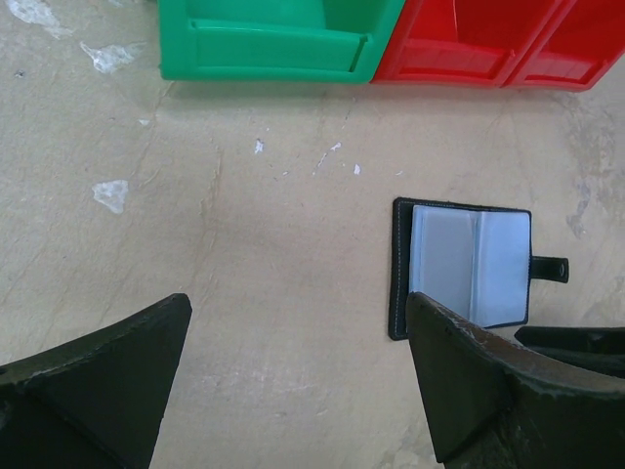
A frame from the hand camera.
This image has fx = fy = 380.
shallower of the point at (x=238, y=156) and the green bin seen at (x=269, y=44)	The green bin seen at (x=269, y=44)
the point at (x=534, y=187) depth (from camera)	35 centimeters
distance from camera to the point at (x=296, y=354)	24 centimeters
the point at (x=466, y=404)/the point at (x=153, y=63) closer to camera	The point at (x=466, y=404)
